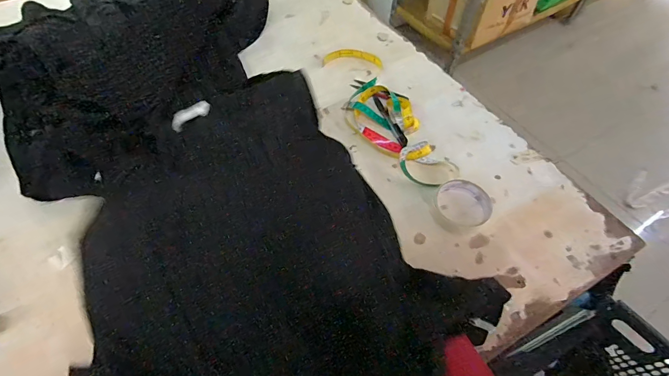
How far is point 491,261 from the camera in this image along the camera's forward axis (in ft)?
1.609

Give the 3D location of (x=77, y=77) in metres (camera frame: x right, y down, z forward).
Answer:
(-0.459, -0.196, 0.618)

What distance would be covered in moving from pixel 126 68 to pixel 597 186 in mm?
1711

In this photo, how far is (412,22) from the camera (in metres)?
1.811

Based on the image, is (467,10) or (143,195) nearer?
(143,195)

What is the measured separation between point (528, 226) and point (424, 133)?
0.728ft

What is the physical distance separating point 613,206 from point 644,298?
0.447 m

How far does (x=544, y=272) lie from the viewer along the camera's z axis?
0.484 m

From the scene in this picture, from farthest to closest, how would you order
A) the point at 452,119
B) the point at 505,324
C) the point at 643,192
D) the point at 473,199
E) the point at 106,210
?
the point at 643,192 → the point at 452,119 → the point at 473,199 → the point at 505,324 → the point at 106,210

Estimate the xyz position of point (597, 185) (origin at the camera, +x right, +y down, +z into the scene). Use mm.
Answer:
(1092, -10, 1488)

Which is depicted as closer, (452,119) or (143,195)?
(143,195)

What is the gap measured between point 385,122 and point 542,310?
36.2 centimetres

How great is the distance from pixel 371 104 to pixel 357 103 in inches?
1.25

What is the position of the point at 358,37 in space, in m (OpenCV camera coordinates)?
(0.052, -0.323, 0.762)

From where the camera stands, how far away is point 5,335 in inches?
16.67

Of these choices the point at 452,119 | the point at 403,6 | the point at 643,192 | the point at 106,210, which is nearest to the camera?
the point at 106,210

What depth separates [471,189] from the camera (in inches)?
21.38

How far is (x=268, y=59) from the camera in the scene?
28.19 inches

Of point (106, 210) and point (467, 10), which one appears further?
point (467, 10)

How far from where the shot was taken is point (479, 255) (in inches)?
19.50

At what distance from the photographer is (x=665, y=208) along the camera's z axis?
54.52 inches

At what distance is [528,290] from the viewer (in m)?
0.470

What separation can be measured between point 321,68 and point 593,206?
1.701ft
